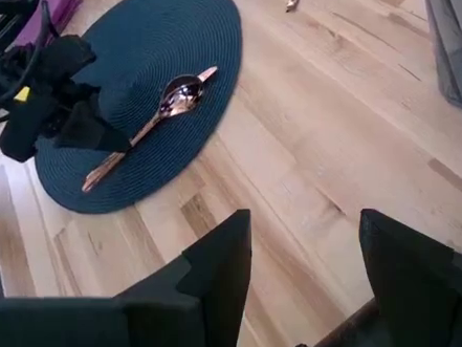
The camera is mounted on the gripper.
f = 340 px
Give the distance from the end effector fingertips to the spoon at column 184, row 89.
0.372 m
